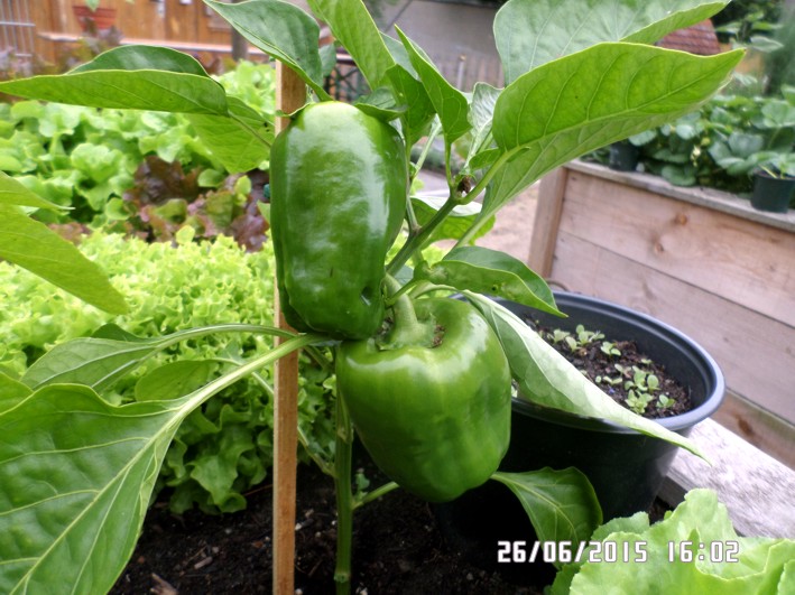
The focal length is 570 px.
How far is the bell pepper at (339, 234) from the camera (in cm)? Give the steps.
Edge pixels: (337, 101), (337, 338)
True size ≈ 11.3 cm
Size in pixels = 338 - 101 = 237 px
Depth = focal length × true size / size in pixels = 570 × 11.3 / 237 = 27.2 cm
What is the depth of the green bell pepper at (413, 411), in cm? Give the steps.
Edge pixels: (432, 297), (432, 502)
True size ≈ 10.2 cm
Size in pixels = 502 - 297 = 205 px
Depth = focal length × true size / size in pixels = 570 × 10.2 / 205 = 28.4 cm
